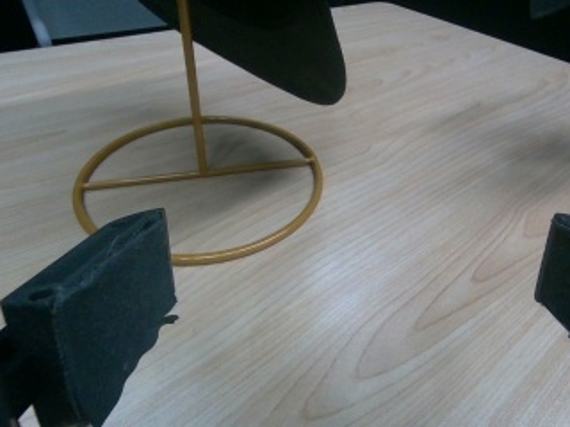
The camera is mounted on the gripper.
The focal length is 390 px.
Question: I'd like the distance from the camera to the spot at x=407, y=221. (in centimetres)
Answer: The camera is 23.8 centimetres from the spot at x=407, y=221.

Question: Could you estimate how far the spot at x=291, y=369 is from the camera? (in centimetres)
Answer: The spot at x=291, y=369 sits about 16.6 centimetres away.

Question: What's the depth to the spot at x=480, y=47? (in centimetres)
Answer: 51.4 centimetres, roughly.

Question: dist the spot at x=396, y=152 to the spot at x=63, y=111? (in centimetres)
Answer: Roughly 27.7 centimetres in a straight line.

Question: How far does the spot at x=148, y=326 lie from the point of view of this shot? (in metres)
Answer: That's 0.081 metres.

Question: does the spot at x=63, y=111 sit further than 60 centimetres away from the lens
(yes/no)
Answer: No.

